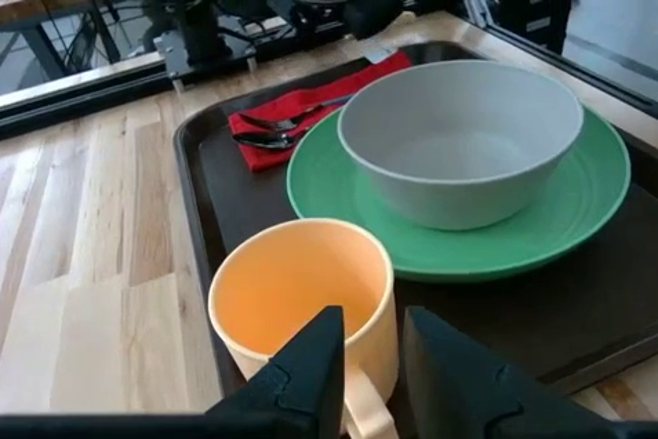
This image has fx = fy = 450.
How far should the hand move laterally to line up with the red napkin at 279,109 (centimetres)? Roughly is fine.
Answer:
8cm left.
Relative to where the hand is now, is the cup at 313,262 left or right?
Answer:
Left.
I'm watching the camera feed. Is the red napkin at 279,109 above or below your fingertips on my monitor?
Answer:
Above.
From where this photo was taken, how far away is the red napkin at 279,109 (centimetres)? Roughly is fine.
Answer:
51cm.
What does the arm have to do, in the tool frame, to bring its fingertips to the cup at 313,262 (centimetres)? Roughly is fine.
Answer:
3cm left, 4cm down, 14cm forward.
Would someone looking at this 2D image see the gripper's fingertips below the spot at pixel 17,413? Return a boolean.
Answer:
False.
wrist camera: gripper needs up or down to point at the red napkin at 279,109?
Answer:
Up.
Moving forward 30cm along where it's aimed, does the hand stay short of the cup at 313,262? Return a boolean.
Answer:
False
